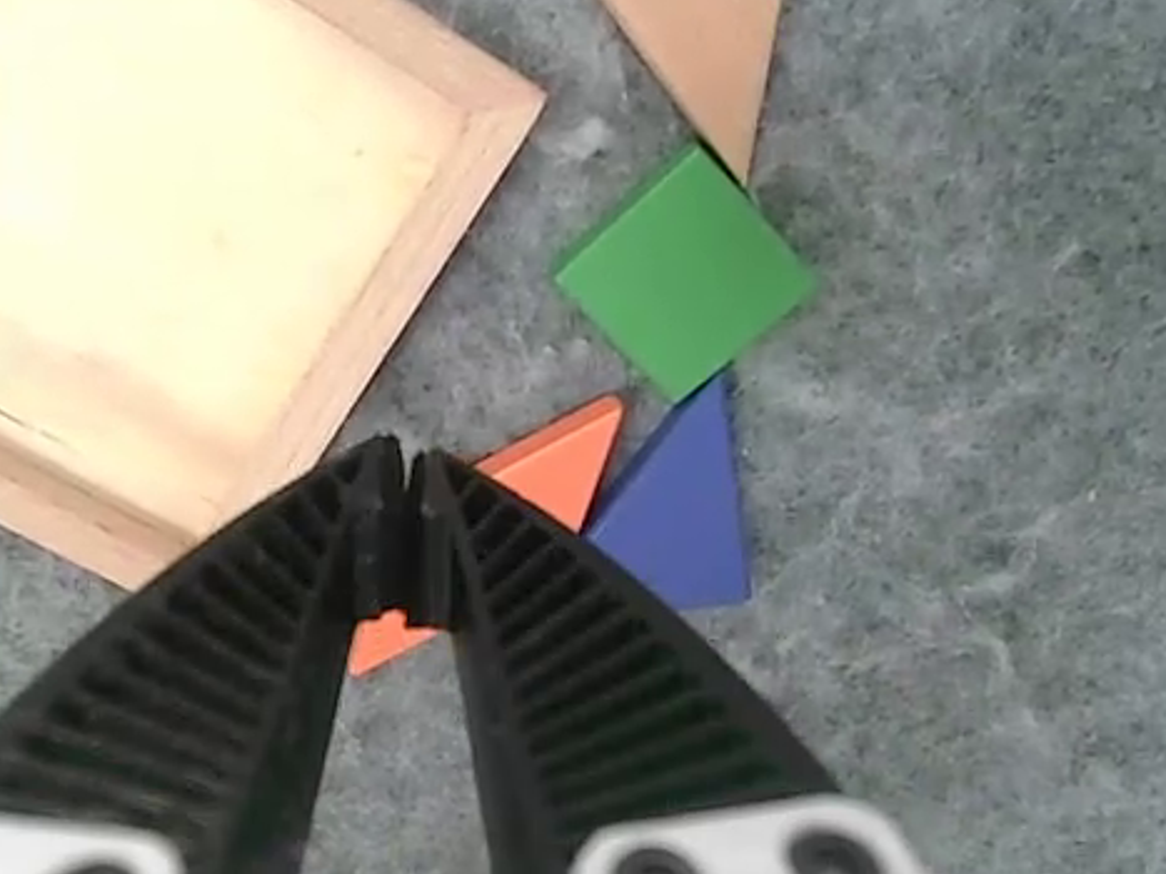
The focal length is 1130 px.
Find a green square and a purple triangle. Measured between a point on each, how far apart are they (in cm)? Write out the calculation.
Green square: at (685, 273), depth ≈ 21.5 cm
Purple triangle: at (670, 523), depth ≈ 22.8 cm
Difference in the image plane ≈ 5.0 cm
Depth difference = 22.8 - 21.5 = 1.3 cm
Straight-line distance = √(difference in the image plane² + depth difference²) = √(5.0² + 1.3²) = 5.2 cm
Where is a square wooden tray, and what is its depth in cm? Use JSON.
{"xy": [76, 181], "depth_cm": 20.8}
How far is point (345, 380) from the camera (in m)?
0.21
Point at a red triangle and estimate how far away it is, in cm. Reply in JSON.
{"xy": [553, 468], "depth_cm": 22.3}
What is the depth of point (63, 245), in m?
0.21
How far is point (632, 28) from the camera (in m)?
0.20
